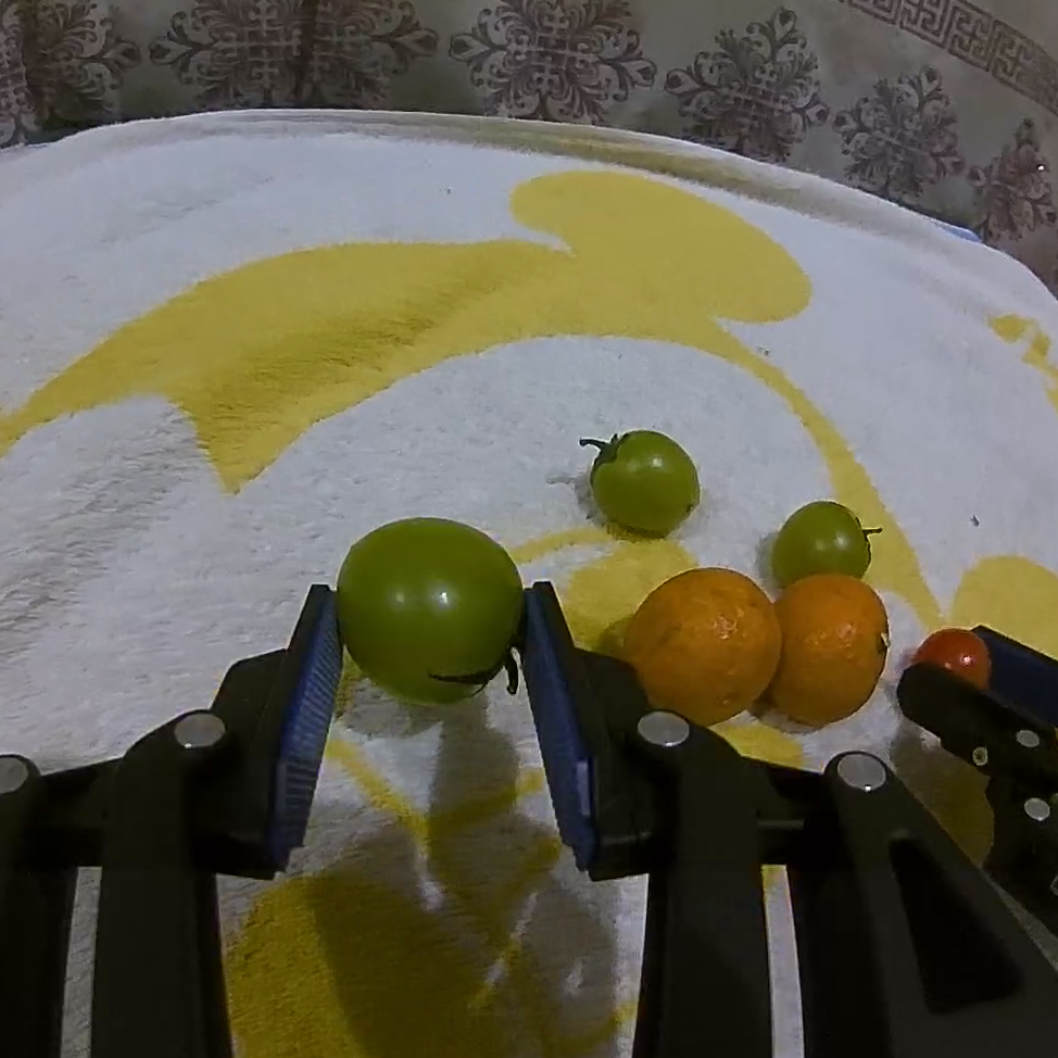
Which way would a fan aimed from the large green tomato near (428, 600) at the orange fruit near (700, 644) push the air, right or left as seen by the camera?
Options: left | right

right

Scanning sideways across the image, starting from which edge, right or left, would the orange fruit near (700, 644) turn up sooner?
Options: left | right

right

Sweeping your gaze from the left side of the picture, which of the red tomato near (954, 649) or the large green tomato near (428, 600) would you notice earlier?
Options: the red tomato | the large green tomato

the large green tomato

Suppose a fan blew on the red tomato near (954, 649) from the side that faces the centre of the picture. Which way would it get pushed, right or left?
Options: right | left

right

